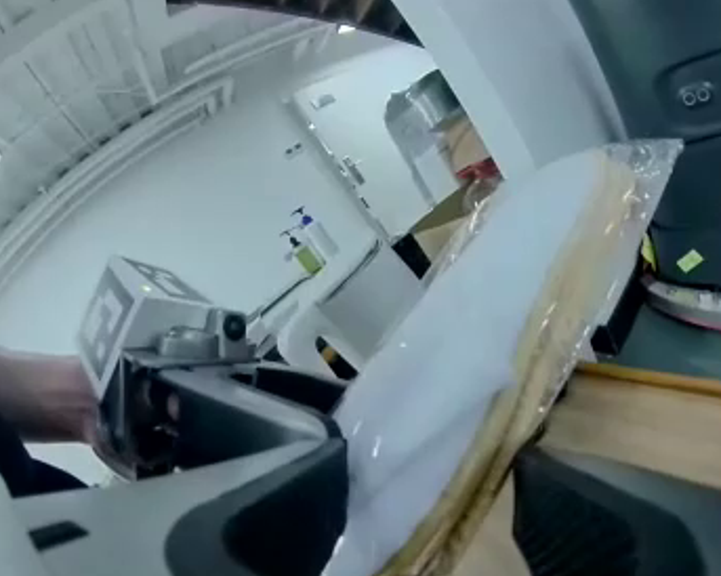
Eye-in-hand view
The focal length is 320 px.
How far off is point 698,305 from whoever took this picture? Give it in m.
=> Approx. 0.446m.
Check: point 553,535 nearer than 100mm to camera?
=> Yes.
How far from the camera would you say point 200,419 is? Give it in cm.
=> Approx. 13.7cm.
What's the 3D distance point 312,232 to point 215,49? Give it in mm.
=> Approx. 2531mm.
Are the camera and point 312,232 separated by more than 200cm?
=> No.
